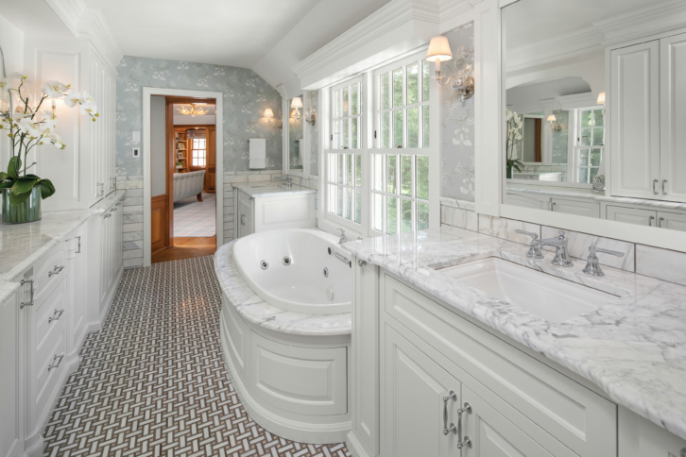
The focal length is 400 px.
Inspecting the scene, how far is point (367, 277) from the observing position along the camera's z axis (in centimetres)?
160

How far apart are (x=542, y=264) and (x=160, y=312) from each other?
3.02 m

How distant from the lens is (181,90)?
4648 millimetres

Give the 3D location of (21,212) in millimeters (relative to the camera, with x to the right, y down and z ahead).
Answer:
(-1745, -85, 2188)

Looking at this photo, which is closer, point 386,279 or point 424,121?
point 386,279

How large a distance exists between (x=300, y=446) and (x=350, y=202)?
209 cm

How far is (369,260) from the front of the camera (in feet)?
4.93

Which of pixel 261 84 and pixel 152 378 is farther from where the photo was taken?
pixel 261 84

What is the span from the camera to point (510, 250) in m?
1.60

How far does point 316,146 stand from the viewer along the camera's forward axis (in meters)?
4.07

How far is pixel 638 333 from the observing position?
2.77ft

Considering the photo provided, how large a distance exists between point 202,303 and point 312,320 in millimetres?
2034

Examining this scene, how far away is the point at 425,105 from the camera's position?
2.45 metres

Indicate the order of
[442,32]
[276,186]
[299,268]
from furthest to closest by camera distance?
[276,186]
[299,268]
[442,32]

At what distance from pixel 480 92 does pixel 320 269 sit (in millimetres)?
1980

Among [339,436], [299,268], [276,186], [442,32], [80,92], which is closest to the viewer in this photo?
[339,436]

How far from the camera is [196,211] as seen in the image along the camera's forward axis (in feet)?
30.0

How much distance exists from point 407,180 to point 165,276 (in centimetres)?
300

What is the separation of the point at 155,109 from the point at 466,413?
17.3 ft

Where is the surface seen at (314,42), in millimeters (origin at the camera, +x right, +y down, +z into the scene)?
(-244, -1574, 3420)

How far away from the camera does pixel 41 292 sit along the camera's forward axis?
1807mm

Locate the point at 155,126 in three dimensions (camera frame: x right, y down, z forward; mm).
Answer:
(-2378, -1300, 5113)
